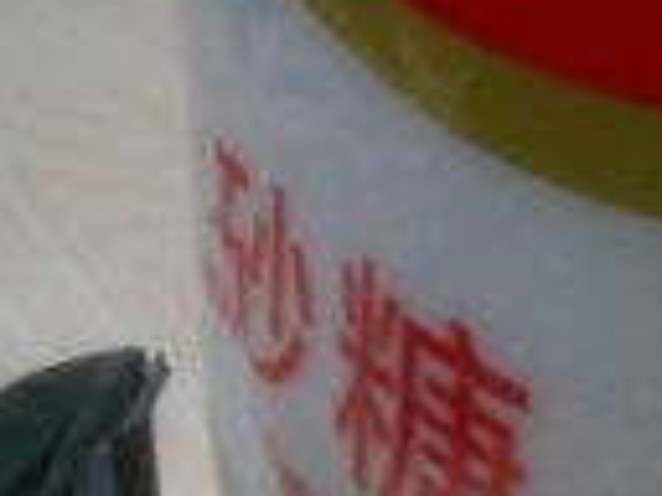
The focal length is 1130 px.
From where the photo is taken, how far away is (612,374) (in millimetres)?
58

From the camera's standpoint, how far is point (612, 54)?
52 mm

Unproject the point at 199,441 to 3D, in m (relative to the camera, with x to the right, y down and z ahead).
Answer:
(-0.029, 0.044, 0.257)

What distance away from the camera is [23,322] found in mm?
306

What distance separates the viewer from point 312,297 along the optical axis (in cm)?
7.6

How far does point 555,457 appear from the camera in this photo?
0.063 meters

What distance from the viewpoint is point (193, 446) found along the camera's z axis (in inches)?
10.07

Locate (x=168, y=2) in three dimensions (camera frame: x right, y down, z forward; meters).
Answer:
(-0.068, -0.106, 0.512)

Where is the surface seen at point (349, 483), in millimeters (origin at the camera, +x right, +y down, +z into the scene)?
(1, 17, 78)

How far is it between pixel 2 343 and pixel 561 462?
253 millimetres

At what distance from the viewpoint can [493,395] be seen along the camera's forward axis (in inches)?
2.53

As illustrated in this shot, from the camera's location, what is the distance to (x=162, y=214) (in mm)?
350

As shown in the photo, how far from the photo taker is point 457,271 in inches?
2.50
